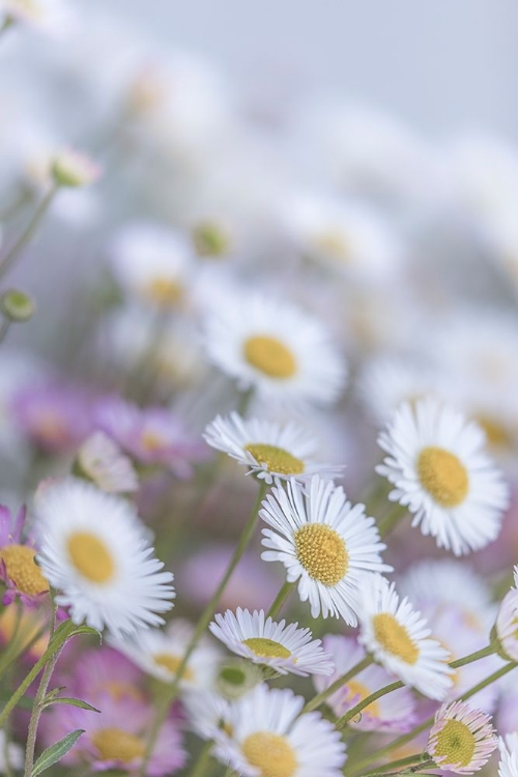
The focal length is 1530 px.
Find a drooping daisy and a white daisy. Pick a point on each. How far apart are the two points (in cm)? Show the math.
Drooping daisy: at (442, 475), depth ≈ 22.2 cm
White daisy: at (99, 558), depth ≈ 19.7 cm
Offset in the image plane ≈ 4.8 cm
Depth offset = 22.2 - 19.7 = 2.5 cm
Distance = √(offset in the image plane² + depth offset²) = √(4.8² + 2.5²) = 5.4 cm
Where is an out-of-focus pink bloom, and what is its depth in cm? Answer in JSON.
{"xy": [150, 435], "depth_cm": 24.2}
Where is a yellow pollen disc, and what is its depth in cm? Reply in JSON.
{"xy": [321, 552], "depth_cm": 18.7}
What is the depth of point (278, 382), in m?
0.259
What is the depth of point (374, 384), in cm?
28.6
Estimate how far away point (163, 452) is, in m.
0.234
